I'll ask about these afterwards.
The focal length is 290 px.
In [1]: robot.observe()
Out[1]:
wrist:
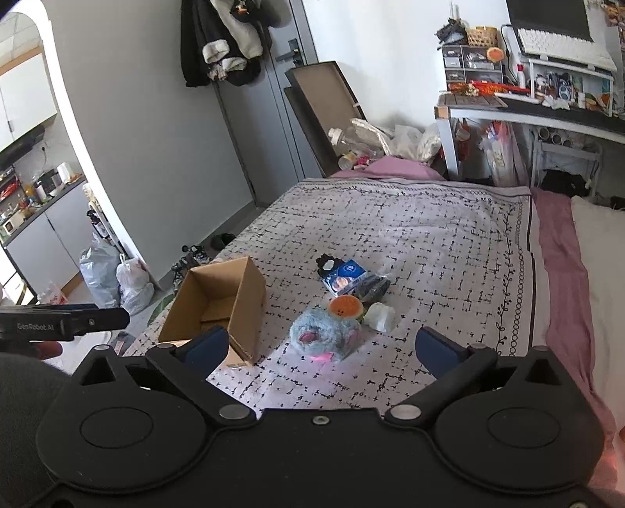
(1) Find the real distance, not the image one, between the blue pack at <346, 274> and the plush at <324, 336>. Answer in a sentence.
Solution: The distance is about 168 mm.
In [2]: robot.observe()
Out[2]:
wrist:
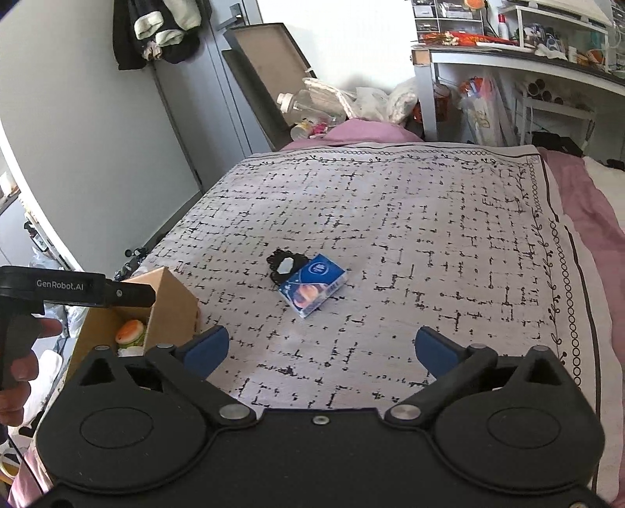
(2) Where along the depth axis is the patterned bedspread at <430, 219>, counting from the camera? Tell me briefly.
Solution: About 401 mm.
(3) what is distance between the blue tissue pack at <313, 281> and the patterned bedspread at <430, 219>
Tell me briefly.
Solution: Estimated: 198 mm.
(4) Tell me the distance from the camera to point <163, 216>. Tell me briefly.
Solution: About 1505 mm from the camera.
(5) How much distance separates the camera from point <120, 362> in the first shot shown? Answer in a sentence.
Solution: Its depth is about 67 mm.
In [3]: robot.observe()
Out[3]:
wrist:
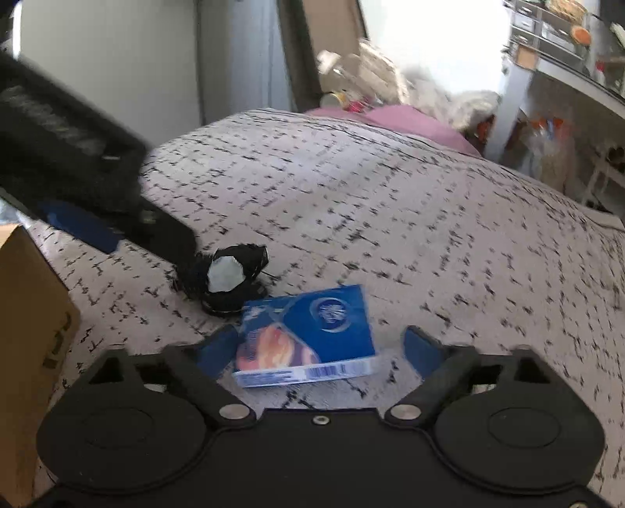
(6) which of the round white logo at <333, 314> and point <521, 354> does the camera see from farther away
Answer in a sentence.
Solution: The round white logo at <333, 314> is the farther one.
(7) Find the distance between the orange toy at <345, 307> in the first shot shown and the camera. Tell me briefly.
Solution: Looks like 472 mm.
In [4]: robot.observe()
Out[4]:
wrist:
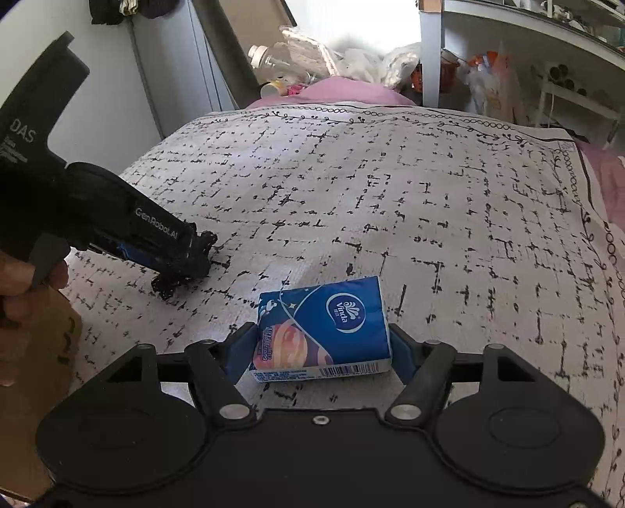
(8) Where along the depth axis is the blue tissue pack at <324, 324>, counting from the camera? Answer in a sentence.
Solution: It's about 129 mm away.
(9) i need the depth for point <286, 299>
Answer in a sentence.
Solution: I'd estimate 143 mm.
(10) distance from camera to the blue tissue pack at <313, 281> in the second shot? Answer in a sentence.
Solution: It's 339 mm away.
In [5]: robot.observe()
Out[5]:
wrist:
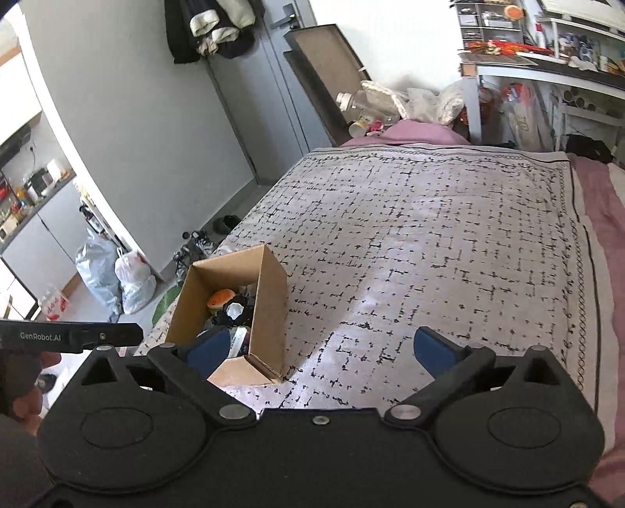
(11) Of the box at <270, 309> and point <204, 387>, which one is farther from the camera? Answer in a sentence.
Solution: The box at <270, 309>, it's more distant.
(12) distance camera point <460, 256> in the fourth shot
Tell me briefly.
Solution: Somewhere near 198 mm.
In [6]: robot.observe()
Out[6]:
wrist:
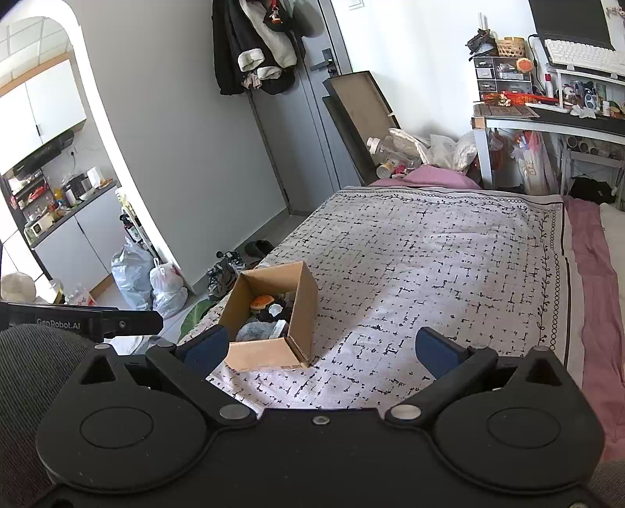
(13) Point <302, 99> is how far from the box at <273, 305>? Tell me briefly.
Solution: About 1367 mm apart.
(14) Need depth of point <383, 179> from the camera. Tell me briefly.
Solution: Roughly 1039 mm from the viewpoint.
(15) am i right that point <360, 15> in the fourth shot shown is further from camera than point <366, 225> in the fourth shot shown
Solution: Yes.
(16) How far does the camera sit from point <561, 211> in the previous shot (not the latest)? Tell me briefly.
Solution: About 414 mm.
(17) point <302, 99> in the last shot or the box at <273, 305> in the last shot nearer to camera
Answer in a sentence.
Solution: The box at <273, 305> in the last shot sits closer.
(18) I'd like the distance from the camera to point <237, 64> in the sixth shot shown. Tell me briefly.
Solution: Close to 1262 mm.
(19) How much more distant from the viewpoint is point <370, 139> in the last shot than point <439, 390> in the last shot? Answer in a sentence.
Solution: I'd say 1015 mm.
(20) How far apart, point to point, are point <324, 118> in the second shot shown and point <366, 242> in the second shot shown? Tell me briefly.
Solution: About 656 mm.
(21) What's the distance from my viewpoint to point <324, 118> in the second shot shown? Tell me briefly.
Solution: Estimated at 886 mm.
